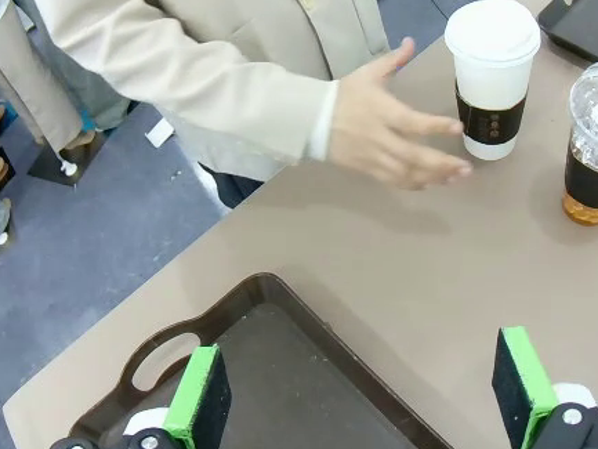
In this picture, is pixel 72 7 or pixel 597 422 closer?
pixel 597 422

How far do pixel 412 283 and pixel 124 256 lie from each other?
1.380m

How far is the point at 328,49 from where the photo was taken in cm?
53.0

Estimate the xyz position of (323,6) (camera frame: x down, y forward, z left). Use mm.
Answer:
(-233, 499, -27)

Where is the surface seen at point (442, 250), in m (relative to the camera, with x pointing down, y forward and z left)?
(0.026, 0.478, -0.142)

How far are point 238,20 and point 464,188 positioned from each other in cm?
29.1

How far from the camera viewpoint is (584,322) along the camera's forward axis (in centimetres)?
40.4

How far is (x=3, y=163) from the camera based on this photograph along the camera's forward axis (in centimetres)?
208.6

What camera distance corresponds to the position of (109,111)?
6.405 ft

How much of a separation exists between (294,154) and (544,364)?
0.292 meters

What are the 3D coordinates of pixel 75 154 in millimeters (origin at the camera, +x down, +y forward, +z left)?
(-293, 1941, 941)

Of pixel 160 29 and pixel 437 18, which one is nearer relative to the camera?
pixel 160 29

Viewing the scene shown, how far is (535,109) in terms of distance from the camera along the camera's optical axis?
53.3cm

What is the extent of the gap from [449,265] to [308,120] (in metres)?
0.197

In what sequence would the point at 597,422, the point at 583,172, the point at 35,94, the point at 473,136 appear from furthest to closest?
the point at 35,94 > the point at 473,136 > the point at 583,172 > the point at 597,422

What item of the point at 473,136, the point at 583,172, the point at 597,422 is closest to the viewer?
the point at 597,422

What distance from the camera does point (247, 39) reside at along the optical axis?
1.561 feet

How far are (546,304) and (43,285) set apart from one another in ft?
5.688

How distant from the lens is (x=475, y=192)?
0.501 metres

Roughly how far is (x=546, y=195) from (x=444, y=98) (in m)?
0.175

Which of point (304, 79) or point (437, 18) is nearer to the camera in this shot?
point (304, 79)

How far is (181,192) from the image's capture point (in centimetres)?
172.4

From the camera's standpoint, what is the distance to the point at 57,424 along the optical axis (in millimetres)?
477
